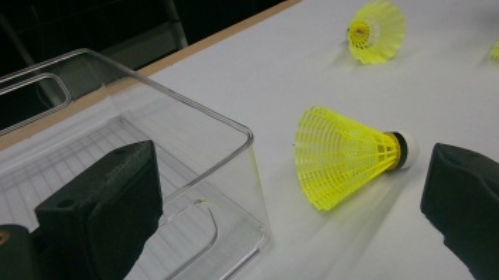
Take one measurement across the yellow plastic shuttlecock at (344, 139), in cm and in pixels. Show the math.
Physical span ~ 5.2 cm
Edge pixels: (328, 109), (367, 181)
Span in pixels = sqrt((367 - 328)**2 + (181 - 109)**2) = 82 px
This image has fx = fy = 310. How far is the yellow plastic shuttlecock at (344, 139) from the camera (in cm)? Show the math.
Depth = focal length * physical span / span in pixels = 310 * 5.2 / 82 = 19.7 cm
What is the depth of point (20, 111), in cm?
127.0
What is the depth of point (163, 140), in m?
0.26
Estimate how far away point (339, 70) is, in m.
0.35
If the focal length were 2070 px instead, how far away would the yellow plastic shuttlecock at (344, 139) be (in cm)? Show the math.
Depth = focal length * physical span / span in pixels = 2070 * 5.2 / 82 = 131.3 cm
